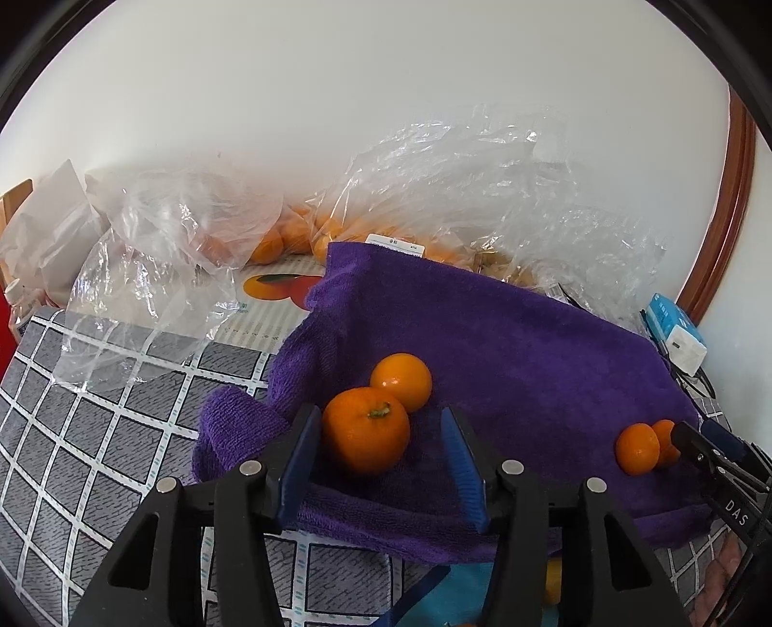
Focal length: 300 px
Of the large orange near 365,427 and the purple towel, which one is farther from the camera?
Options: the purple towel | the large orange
the purple towel
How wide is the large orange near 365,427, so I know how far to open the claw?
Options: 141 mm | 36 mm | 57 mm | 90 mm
36 mm
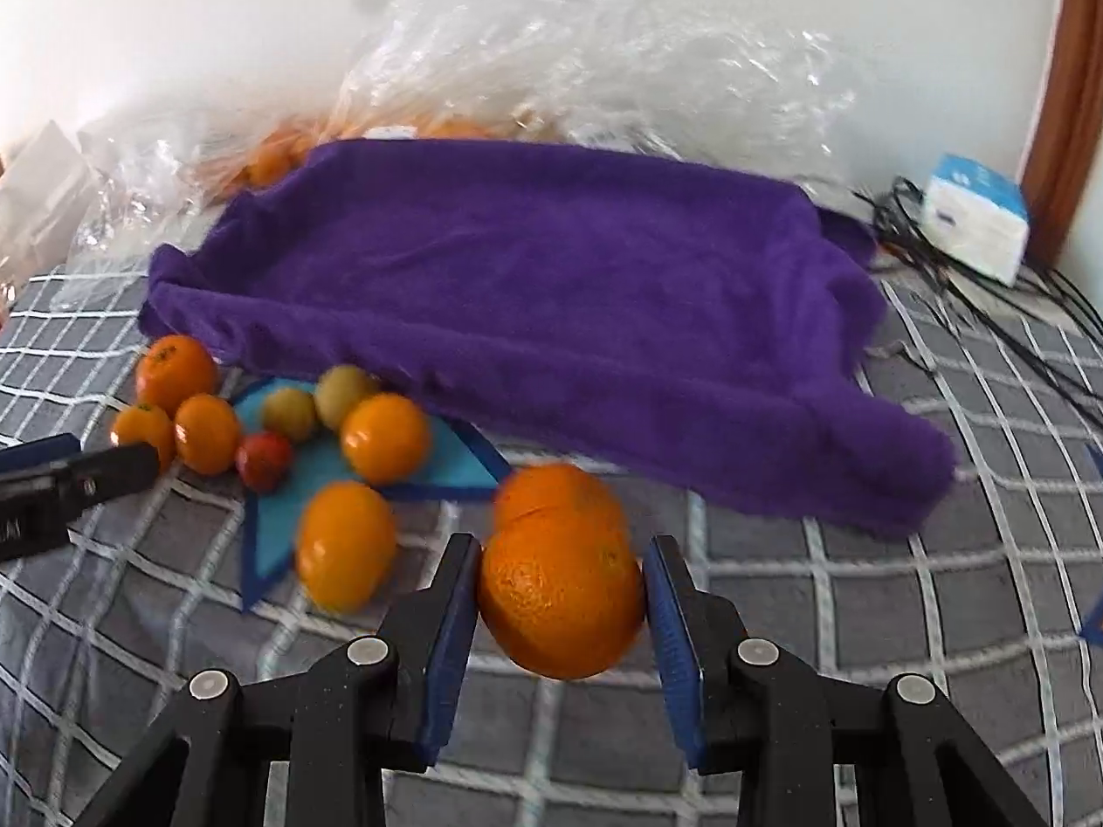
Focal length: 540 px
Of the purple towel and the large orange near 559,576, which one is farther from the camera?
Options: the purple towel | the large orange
the purple towel
